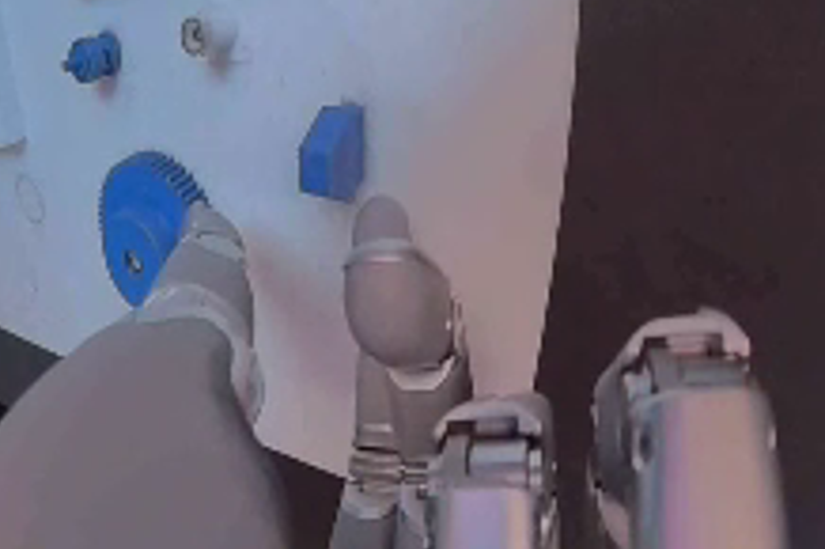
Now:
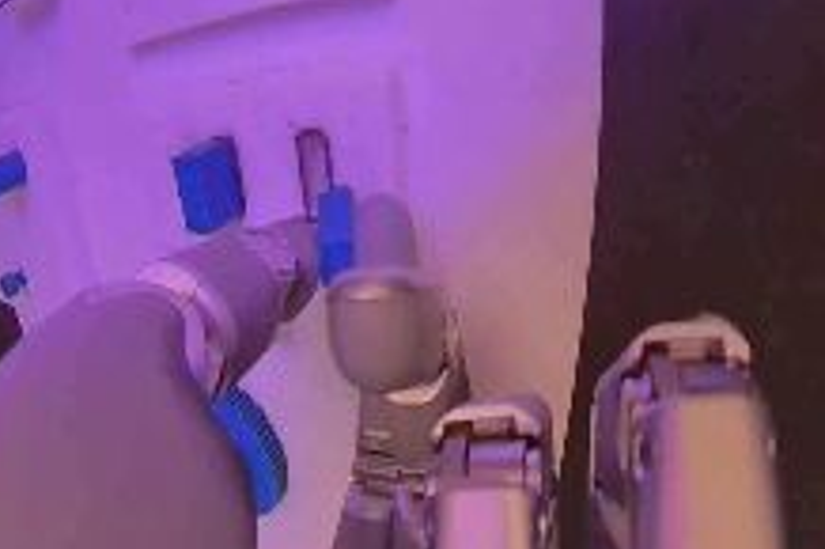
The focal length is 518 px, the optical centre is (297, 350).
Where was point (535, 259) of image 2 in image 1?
out of view
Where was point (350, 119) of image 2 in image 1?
out of view
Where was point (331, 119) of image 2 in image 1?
out of view
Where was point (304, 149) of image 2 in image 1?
out of view
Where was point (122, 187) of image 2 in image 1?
out of view
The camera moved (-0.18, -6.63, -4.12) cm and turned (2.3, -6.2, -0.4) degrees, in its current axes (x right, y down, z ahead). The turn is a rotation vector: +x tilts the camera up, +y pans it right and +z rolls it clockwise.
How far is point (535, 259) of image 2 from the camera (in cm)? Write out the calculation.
In image 1: out of view, so can't triangulate
Depth by eye ≈ 13.2 cm
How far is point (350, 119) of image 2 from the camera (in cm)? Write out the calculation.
In image 1: out of view, so can't triangulate
Depth by eye ≈ 14.1 cm
